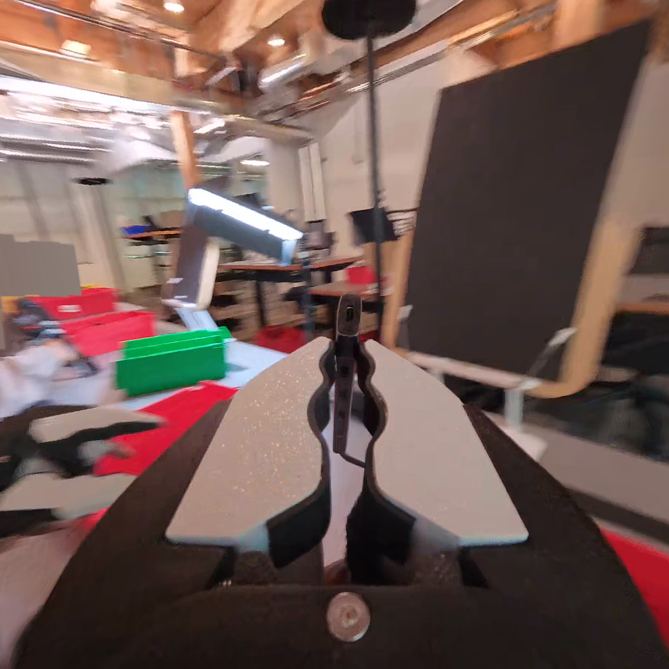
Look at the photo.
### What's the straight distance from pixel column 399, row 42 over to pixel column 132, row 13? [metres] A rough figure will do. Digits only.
2.93

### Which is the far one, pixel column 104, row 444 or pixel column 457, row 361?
pixel column 457, row 361

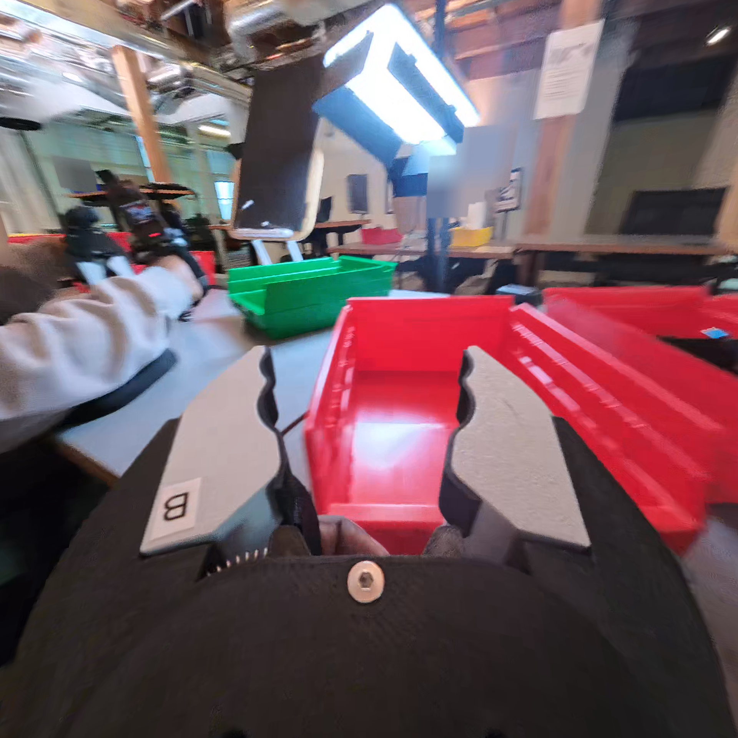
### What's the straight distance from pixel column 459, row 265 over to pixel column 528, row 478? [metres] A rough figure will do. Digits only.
1.93

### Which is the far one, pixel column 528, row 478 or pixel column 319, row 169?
pixel column 319, row 169

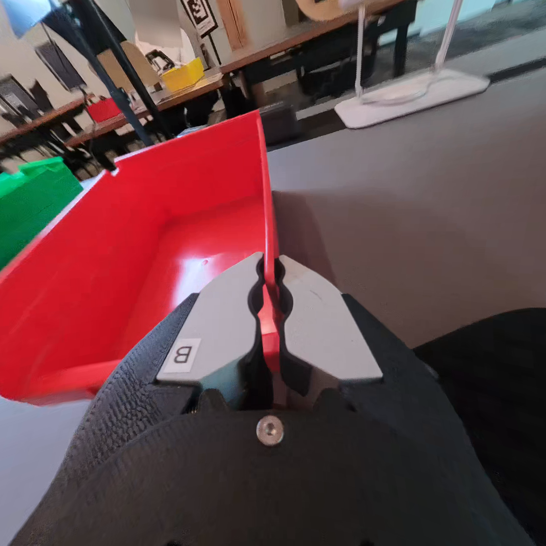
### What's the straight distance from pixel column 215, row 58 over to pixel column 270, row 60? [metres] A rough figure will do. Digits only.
1.37

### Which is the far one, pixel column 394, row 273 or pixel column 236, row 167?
pixel column 236, row 167

